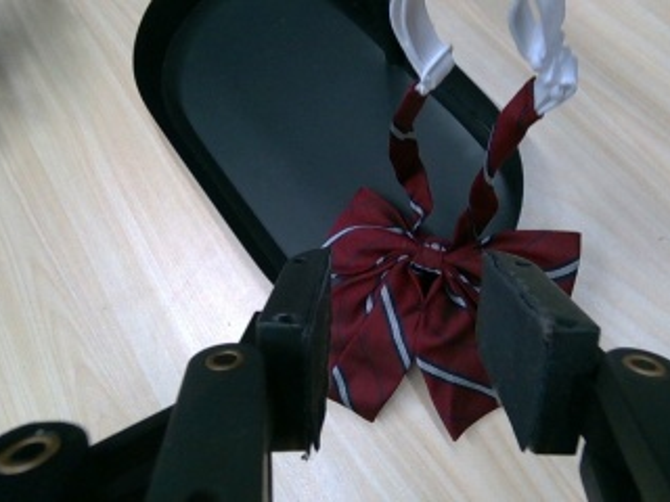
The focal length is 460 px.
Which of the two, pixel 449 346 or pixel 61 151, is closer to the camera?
pixel 449 346

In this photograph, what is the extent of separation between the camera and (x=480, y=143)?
10.37 inches

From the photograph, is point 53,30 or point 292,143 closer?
point 292,143

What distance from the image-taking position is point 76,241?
12.76 inches

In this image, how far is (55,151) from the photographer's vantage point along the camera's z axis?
0.35 meters

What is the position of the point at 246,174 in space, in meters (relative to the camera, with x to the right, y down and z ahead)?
(-0.058, -0.050, 0.301)

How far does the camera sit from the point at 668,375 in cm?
6.2

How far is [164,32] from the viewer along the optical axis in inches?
13.20

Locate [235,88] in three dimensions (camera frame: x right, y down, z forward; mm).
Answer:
(-68, -113, 320)

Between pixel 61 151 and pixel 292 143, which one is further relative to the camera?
pixel 61 151

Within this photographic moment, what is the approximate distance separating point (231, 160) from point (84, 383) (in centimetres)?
17.0

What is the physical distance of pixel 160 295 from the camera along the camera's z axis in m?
0.30

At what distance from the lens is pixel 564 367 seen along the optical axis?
0.07 metres

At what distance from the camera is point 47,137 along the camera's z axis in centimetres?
35.5

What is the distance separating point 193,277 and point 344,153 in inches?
4.85

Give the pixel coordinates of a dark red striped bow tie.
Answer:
(421, 314)

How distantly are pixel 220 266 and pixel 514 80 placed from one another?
0.705 feet

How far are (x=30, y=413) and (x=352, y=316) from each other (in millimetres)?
225
